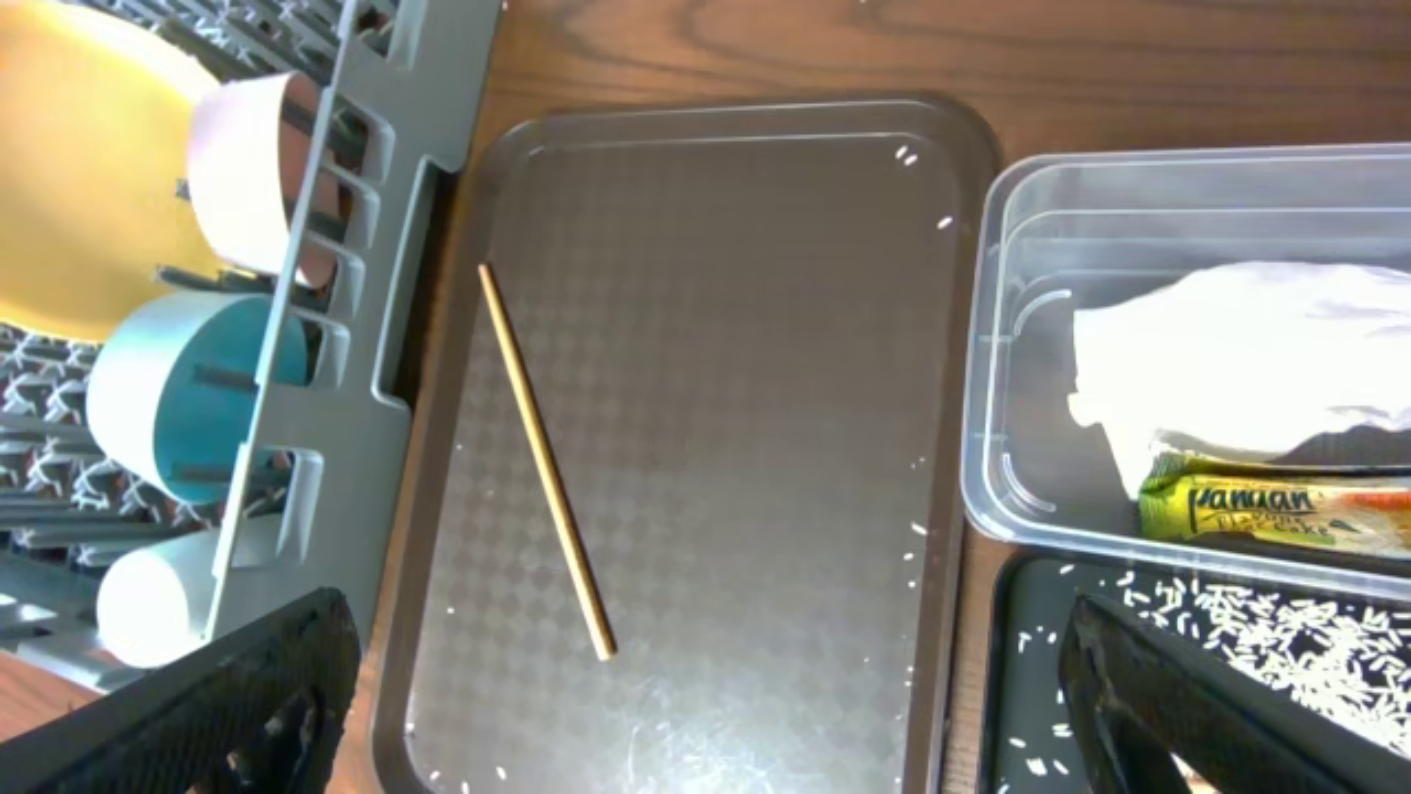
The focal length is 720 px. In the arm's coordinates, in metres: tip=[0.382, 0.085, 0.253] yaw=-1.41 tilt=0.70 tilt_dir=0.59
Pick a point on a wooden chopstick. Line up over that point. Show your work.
Wooden chopstick: at (569, 541)
Spot straight below the gripper: (883, 571)
Gap right in the picture ~ -0.163 m
Gap up in the picture ~ 0.012 m
Picture right, in the arm's axes = (cos(yaw), sin(yaw)) = (cos(-1.41), sin(-1.41)) = (0.160, -0.987)
Picture up, in the arm's axes = (-sin(yaw), cos(yaw)) = (0.987, 0.160)
Move = gap right * picture right + gap up * picture up = -0.163 * (0.160, -0.987) + 0.012 * (0.987, 0.160) = (-0.014, 0.163) m
Goal = tip + move = (0.382, 0.085) + (-0.014, 0.163) = (0.368, 0.248) m
Length of the move = sqrt((-0.014)**2 + 0.163**2) = 0.164 m
Lined up to begin with (within 0.02 m)? 0.164 >= 0.02, so no
